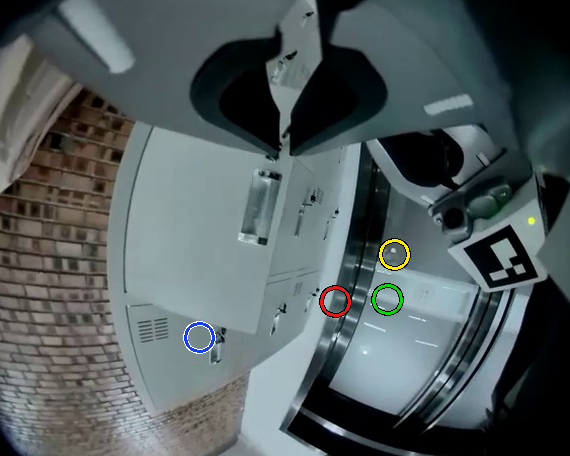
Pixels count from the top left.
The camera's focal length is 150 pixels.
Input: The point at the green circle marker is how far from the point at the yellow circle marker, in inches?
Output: Around 11.7 inches.
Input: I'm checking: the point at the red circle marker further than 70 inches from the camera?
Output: No
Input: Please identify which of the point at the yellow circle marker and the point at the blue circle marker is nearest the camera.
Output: The point at the blue circle marker sits closer.
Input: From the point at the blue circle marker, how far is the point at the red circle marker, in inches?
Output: Somewhere around 28.6 inches.
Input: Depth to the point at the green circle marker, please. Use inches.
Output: It's about 32.8 inches away.
